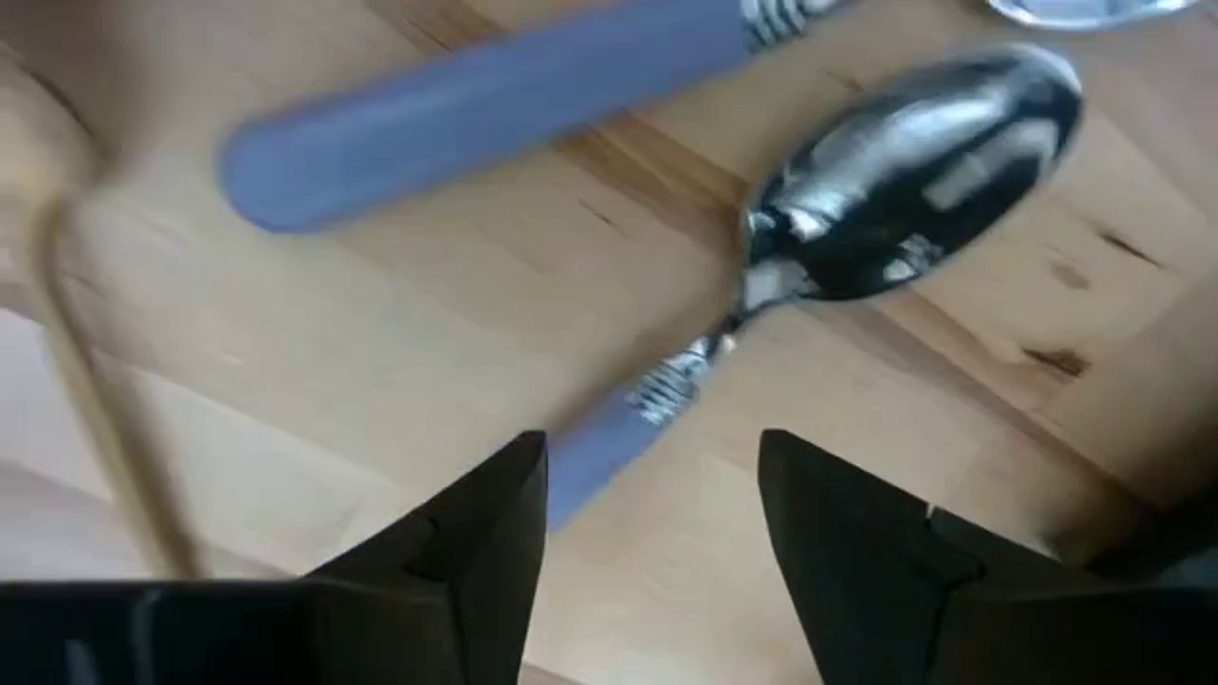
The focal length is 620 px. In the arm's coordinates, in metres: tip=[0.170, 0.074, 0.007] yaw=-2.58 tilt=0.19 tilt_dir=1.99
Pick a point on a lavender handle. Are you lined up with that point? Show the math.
Lavender handle: pixel (613, 446)
Where the gripper would land: (660, 400)
Offset right in the picture ≈ -0.008 m
Offset up in the picture ≈ -0.011 m
Picture right, in the arm's axes = (cos(yaw), sin(yaw)) = (cos(-2.58), sin(-2.58)) = (-0.846, -0.533)
Picture up, in the arm's axes = (-sin(yaw), cos(yaw)) = (0.533, -0.846)
Move = offset right × picture right + offset up × picture up = -0.008 × (-0.846, -0.533) + (-0.011) × (0.533, -0.846) = (0.001, 0.014) m
Target = tip + move = (0.170, 0.074) + (0.001, 0.014) = (0.171, 0.088) m
Length of the move = √(0.001² + 0.014²) = 0.014 m
Lined up (within 0.02 m)? 0.014 < 0.02, so yes
